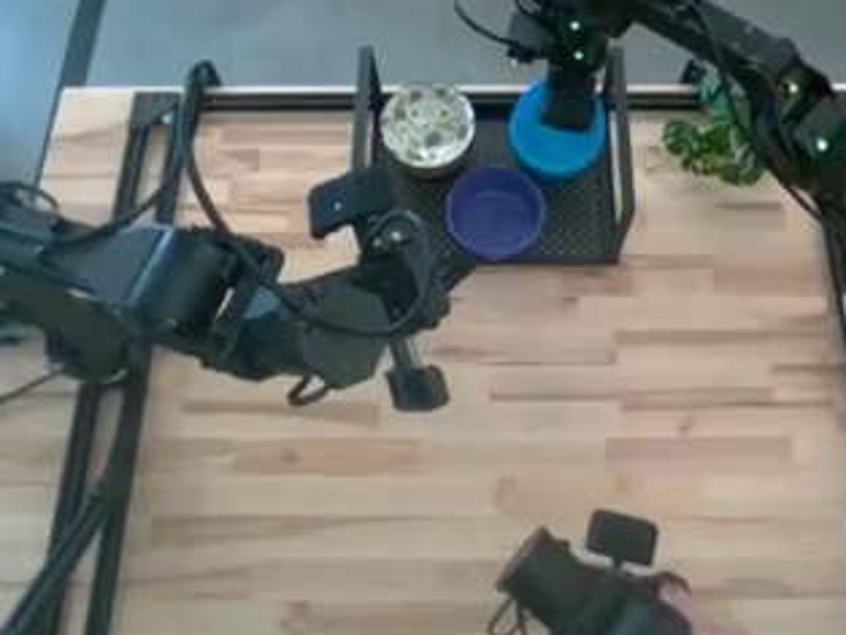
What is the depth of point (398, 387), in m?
0.64
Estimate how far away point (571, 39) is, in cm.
94.0
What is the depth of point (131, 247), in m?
0.55
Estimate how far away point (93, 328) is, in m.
0.89
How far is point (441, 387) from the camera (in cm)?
62.4
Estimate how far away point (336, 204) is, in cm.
64.3
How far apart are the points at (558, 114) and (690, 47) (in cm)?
20.1
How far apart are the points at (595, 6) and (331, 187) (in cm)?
35.8
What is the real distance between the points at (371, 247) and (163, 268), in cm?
12.9
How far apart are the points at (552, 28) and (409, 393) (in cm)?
51.1
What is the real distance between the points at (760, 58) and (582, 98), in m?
0.25
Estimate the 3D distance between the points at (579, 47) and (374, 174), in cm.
41.0
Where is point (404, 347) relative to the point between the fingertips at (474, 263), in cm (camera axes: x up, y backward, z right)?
-6.0, 5.4, -5.2
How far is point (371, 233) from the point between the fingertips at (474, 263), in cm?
9.7
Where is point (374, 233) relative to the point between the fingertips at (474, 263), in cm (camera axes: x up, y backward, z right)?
2.5, 5.9, -7.4
